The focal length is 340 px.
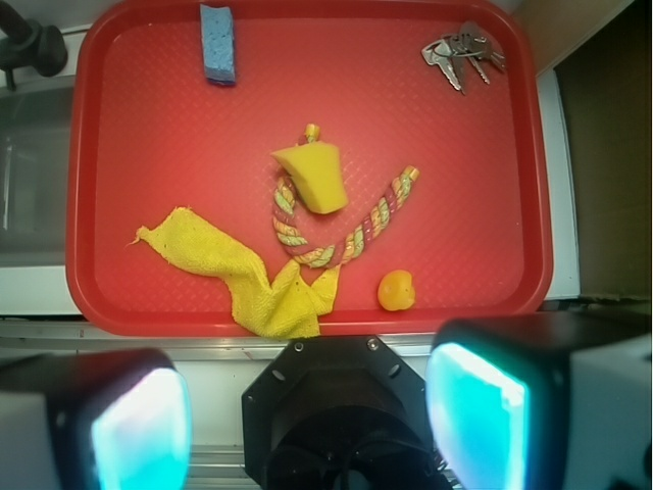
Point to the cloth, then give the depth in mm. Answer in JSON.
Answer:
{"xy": [241, 277], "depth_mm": 259}

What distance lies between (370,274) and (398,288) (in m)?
0.027

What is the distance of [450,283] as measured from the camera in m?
0.290

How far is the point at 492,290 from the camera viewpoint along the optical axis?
291 millimetres

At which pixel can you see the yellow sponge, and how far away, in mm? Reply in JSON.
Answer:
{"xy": [313, 176], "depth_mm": 250}

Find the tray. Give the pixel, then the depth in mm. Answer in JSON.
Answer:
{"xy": [142, 134], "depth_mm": 288}

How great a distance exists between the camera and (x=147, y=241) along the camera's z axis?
28.1 centimetres

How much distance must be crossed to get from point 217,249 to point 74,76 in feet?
0.716

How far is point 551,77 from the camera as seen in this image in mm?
312

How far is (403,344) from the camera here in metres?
0.286

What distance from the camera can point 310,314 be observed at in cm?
26.8

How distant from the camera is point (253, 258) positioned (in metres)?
0.254

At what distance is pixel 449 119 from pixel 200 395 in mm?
325

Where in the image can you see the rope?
(347, 240)

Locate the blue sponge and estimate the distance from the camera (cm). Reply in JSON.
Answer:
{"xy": [216, 43], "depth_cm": 27.7}

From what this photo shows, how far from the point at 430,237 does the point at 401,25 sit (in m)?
0.201

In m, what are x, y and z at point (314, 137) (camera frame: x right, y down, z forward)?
(0.004, -0.094, 0.282)

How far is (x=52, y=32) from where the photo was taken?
274mm

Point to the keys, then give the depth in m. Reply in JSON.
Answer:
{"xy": [461, 54], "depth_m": 0.300}

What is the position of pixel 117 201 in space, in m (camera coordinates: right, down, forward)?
(-0.166, -0.041, 0.284)
